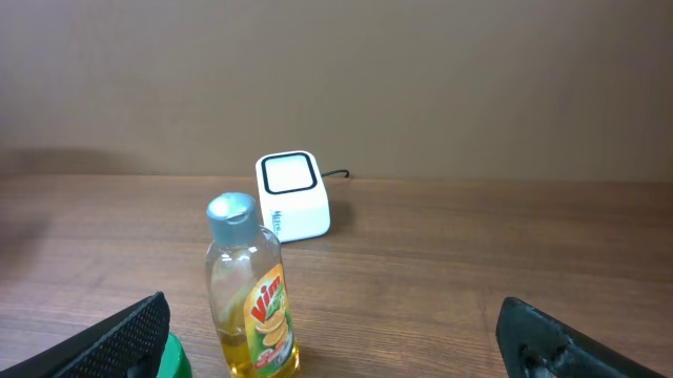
Give the depth of the surface at [638, 230] relative to the camera. -> It's 43.3 cm away.
From the camera, how far is the surface at [394, 193]? -> The camera is 57.3 cm from the surface at [394, 193].
Is the surface at [337, 140] or the surface at [439, 295] the nearer one? -> The surface at [439, 295] is closest.
